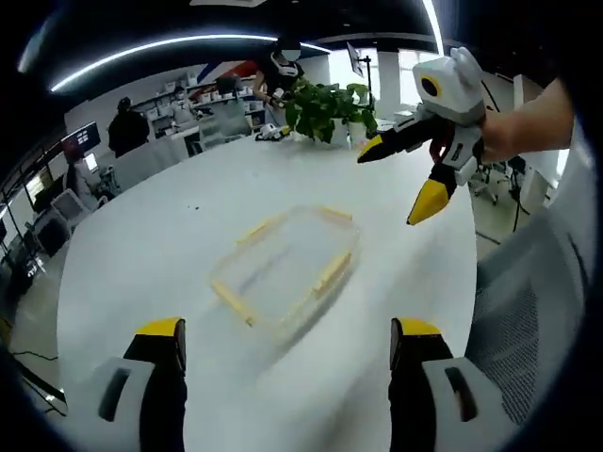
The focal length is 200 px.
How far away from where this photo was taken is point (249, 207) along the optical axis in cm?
43.1

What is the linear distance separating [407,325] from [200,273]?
0.962 feet

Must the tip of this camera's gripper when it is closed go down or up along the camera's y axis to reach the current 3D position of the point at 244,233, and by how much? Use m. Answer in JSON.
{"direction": "up", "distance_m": 0.042}

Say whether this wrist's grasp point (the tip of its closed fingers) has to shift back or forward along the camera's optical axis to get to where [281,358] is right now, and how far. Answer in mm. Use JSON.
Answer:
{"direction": "forward", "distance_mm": 58}

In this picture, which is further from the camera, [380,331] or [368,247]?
[368,247]

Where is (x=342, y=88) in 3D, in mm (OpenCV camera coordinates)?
(180, -561, 641)

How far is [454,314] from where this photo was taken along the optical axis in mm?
189

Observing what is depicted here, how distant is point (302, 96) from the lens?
62.5 centimetres

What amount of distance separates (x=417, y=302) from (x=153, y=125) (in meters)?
5.029

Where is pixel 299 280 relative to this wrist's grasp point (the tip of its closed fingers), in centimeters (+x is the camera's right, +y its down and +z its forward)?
(0.5, 2.1, 14.5)

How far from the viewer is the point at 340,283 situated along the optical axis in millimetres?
258

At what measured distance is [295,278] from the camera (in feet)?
0.895

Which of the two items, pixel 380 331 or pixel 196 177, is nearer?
pixel 380 331

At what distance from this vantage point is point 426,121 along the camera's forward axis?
0.189 meters

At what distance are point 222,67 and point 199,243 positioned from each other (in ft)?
17.576

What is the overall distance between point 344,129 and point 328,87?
0.189 meters

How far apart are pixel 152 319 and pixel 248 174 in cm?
48.7

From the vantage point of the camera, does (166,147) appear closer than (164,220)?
No

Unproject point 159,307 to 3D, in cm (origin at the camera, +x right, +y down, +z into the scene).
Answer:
(-20.8, 12.0, 23.1)

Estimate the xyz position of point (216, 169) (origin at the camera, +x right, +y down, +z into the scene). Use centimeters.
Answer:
(-30.6, -22.3, 68.7)

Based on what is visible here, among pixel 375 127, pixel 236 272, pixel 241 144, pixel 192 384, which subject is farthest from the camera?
pixel 241 144

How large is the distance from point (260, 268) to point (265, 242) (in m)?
0.060

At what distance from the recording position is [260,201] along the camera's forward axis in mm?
451

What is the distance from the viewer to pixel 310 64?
437.1 centimetres

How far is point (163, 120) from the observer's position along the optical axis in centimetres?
321.1

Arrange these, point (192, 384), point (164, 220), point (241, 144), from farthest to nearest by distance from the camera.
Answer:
point (241, 144), point (164, 220), point (192, 384)

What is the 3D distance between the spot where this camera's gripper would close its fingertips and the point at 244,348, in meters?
0.124
